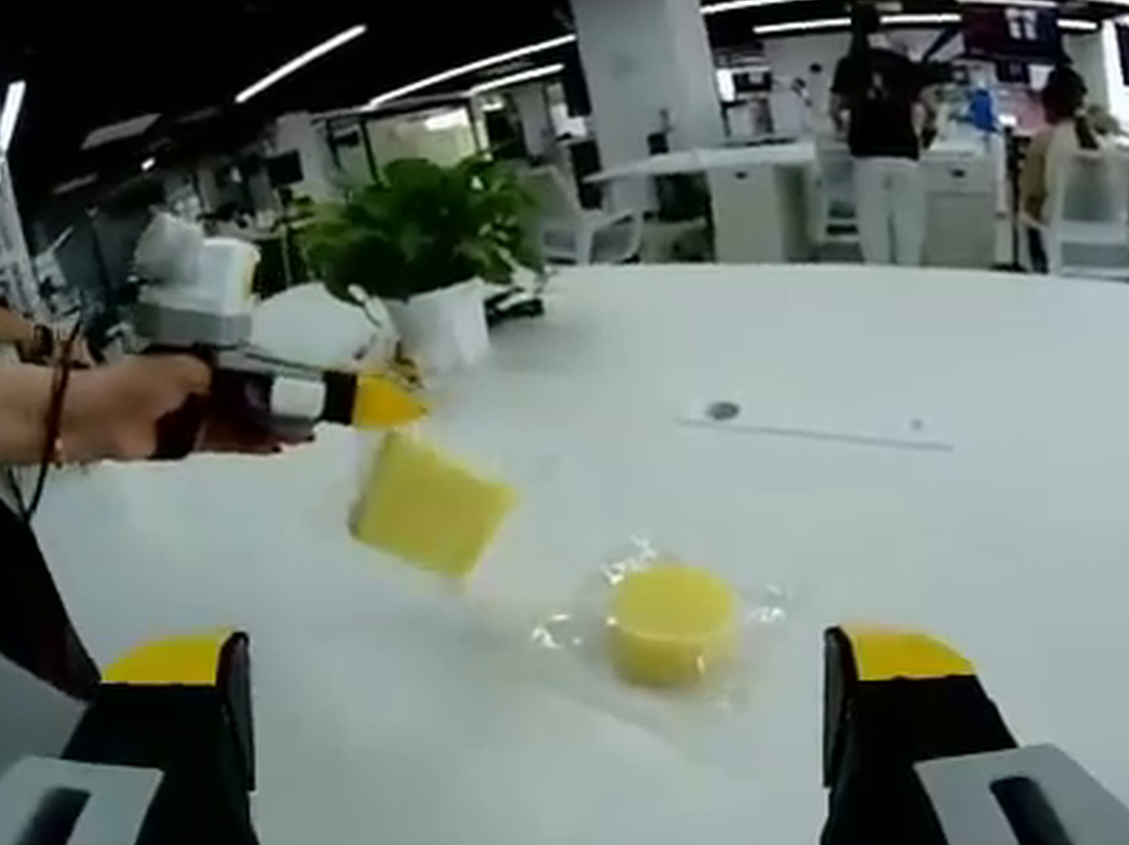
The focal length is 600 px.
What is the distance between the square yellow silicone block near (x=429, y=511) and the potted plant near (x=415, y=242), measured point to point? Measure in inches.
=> Looks like 18.4 inches.
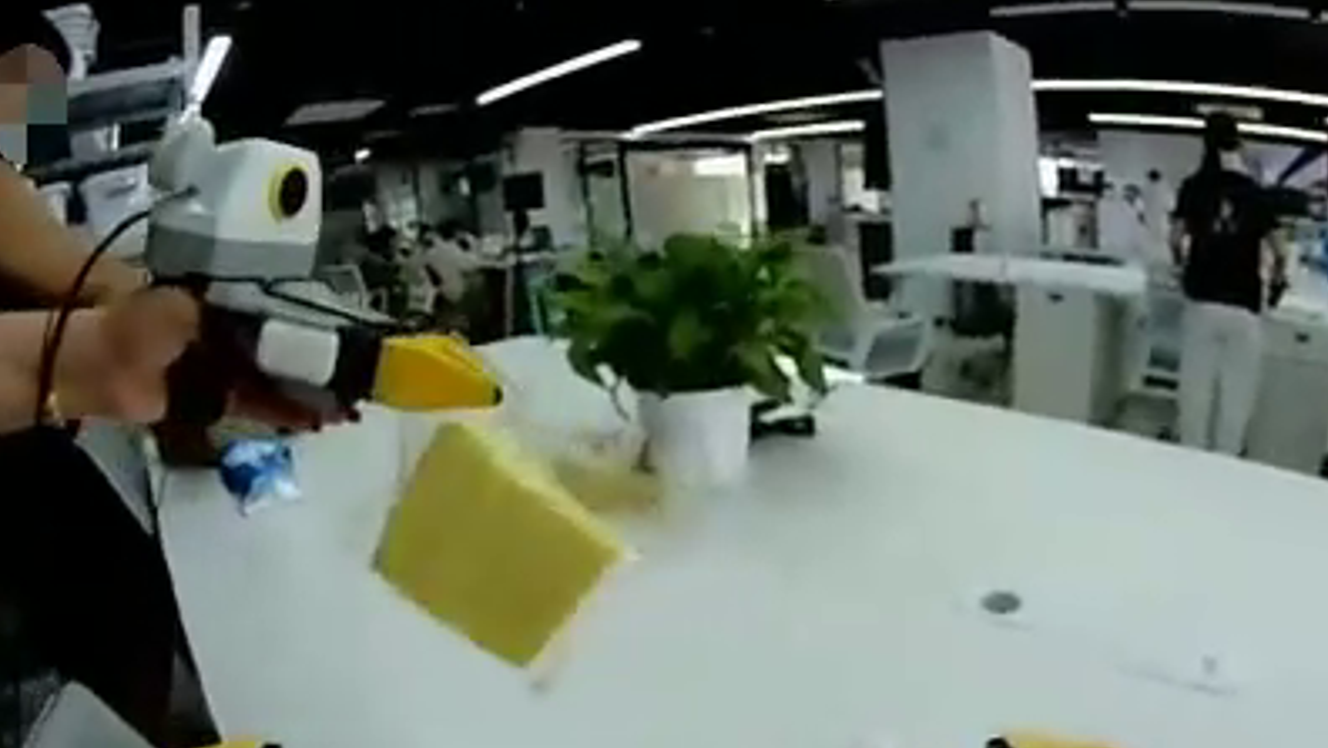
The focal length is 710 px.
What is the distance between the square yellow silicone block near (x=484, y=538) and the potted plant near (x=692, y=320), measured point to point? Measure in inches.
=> Looks like 22.2 inches.
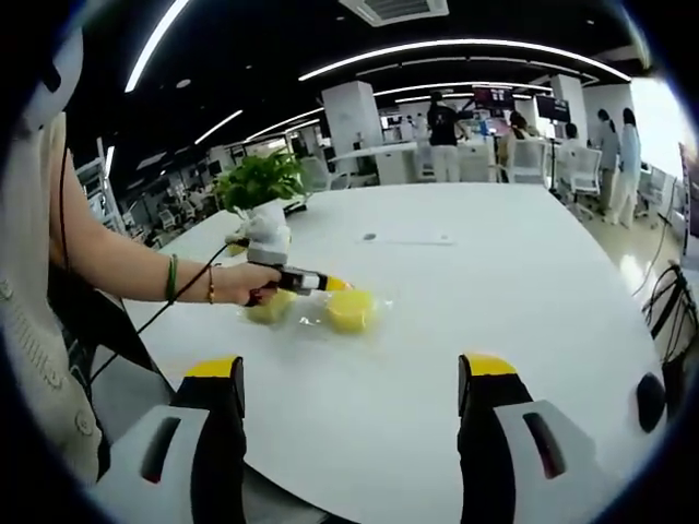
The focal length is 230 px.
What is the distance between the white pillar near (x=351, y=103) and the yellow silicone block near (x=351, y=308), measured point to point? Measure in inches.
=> Looks like 229.5 inches.
